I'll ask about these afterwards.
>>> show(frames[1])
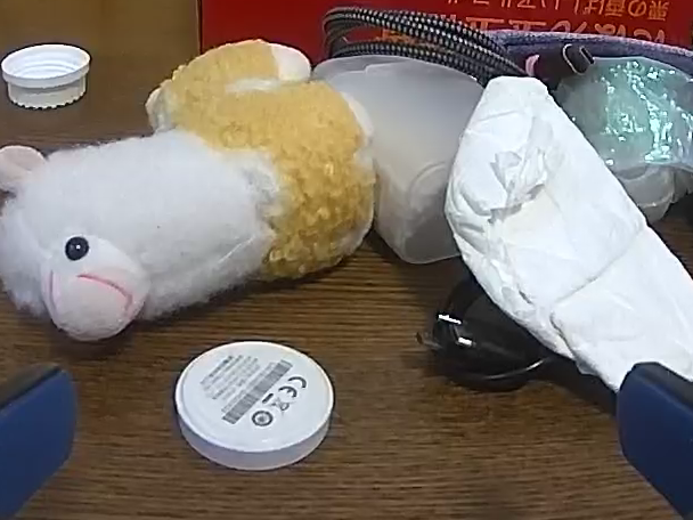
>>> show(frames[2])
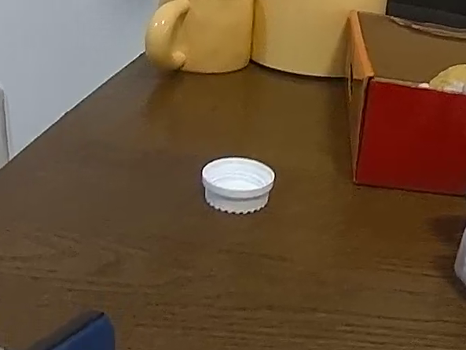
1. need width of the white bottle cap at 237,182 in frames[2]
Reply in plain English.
Maybe 4.1 cm.
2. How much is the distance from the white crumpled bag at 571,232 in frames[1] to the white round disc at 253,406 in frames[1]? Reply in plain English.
It comes to 10.6 cm.
